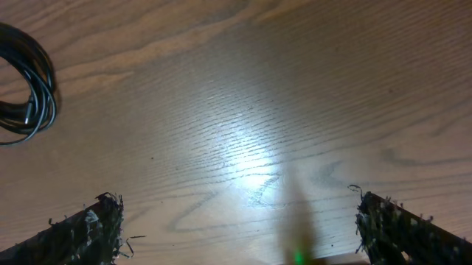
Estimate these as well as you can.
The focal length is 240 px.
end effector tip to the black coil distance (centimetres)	31.7
